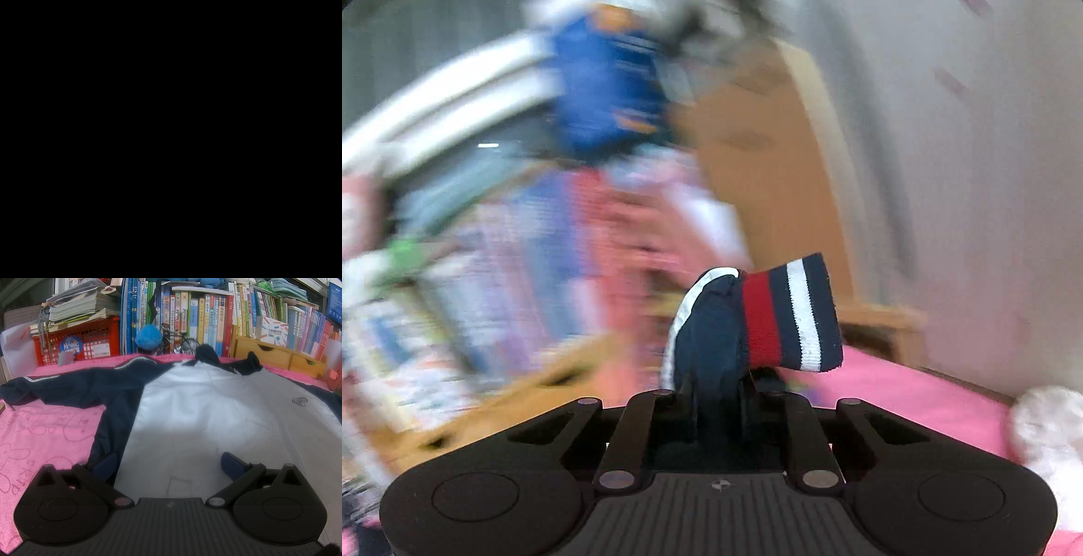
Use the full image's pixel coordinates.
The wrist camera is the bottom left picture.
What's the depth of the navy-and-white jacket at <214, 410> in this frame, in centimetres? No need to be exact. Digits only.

19

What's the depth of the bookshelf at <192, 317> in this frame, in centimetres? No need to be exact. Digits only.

44

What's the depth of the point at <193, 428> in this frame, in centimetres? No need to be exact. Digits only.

17

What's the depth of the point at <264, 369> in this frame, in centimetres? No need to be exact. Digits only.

34

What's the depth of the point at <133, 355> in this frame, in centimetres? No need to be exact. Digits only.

44

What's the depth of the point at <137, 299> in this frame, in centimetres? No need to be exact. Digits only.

37

